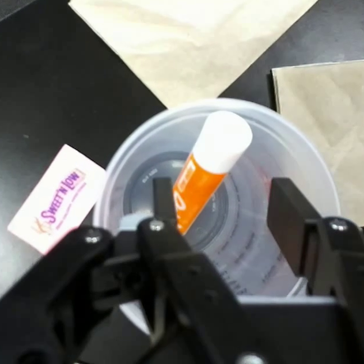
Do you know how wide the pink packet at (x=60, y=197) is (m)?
0.035 meters.
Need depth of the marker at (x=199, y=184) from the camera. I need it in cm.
17.7 centimeters.
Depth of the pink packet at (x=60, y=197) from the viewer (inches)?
10.1 inches.
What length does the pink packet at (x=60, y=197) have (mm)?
62 millimeters.
